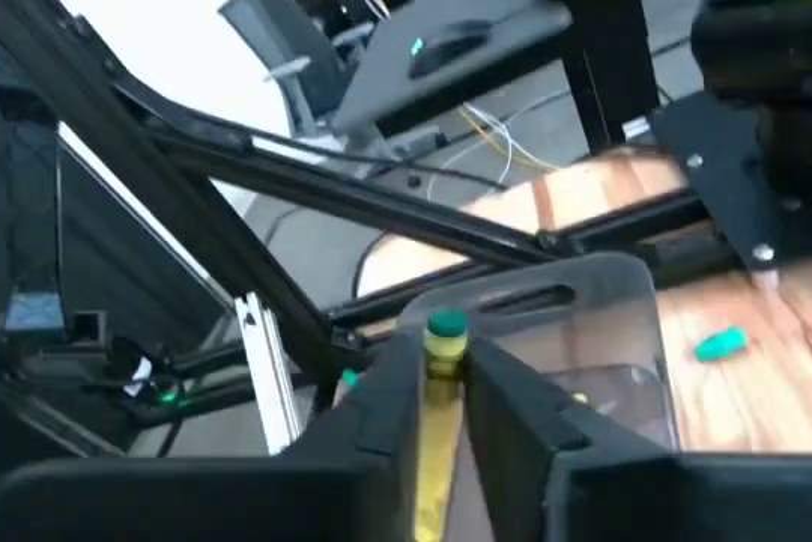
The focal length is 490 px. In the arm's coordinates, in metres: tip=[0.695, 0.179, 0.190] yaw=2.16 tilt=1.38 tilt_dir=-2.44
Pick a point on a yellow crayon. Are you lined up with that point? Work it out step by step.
Yellow crayon: pixel (435, 396)
Spot straight below the gripper: (446, 354)
Error right in the image: about -0.003 m
Error up in the image: about -0.010 m
Image right, in the arm's axes = (cos(yaw), sin(yaw)) = (cos(2.16), sin(2.16)) = (-0.556, 0.831)
Image up, in the arm's axes = (-sin(yaw), cos(yaw)) = (-0.831, -0.556)
Move = error right * image right + error up * image up = -0.003 * (-0.556, 0.831) + (-0.010) * (-0.831, -0.556) = (0.010, 0.003) m
Goal = tip + move = (0.695, 0.179) + (0.010, 0.003) = (0.705, 0.182) m
Length of the move = sqrt(0.010^2 + 0.003^2) = 0.010 m
Lined up (within 0.02 m)? 0.010 < 0.02, so yes
